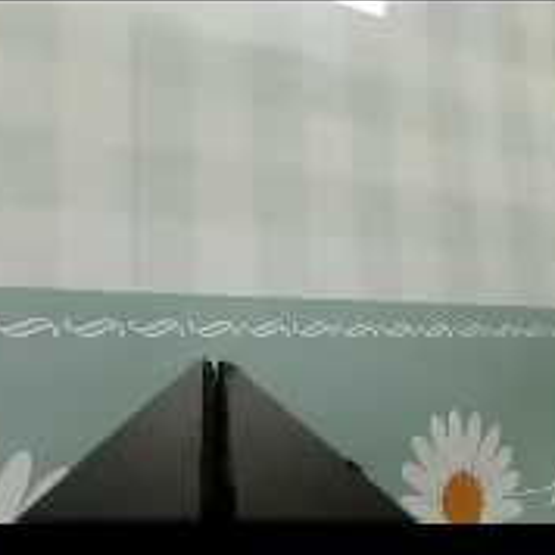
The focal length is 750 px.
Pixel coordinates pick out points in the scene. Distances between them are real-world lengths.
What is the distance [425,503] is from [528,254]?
0.212 metres

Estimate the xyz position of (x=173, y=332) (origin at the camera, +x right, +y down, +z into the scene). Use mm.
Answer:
(-55, 29, 391)

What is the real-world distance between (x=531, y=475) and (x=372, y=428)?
15.3 centimetres

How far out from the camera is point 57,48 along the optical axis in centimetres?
37.5

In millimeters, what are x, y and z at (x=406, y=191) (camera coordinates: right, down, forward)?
(87, -58, 511)

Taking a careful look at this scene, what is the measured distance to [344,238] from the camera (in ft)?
1.546

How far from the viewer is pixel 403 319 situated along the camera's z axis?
1.611 feet

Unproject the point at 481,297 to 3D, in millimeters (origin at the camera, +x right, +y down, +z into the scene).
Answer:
(144, 14, 540)

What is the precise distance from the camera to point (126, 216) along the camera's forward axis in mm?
384

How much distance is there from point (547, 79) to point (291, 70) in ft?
0.870

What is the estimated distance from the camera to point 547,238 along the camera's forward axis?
0.595 metres

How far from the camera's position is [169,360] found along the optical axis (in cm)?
38.7

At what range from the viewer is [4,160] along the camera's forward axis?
35.0 centimetres

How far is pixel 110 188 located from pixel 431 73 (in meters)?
0.272

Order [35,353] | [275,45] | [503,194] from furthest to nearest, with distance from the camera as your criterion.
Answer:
[503,194] → [275,45] → [35,353]

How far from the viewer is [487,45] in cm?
58.3

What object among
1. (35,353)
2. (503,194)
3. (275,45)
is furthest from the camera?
(503,194)

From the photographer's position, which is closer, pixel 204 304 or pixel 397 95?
pixel 204 304

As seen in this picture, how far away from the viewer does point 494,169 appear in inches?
22.40

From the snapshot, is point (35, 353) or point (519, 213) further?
point (519, 213)

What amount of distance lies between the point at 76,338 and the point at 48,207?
2.58 inches

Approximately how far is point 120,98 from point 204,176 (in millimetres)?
62
